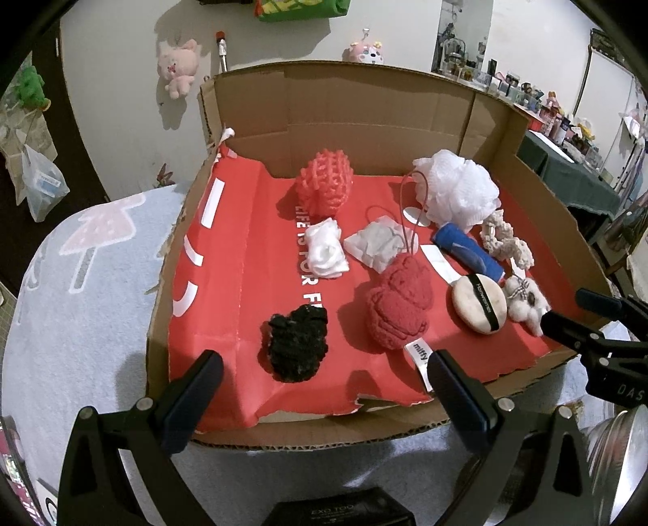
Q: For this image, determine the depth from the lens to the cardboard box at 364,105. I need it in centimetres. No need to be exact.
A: 21 centimetres
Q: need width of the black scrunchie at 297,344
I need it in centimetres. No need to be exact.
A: 4 centimetres
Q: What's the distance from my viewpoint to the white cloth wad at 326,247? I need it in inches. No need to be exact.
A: 7 inches
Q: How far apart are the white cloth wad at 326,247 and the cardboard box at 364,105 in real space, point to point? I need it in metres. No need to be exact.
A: 0.16 metres
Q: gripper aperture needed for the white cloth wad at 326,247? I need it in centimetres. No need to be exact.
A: 3 centimetres
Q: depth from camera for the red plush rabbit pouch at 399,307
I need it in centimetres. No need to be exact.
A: 14 centimetres
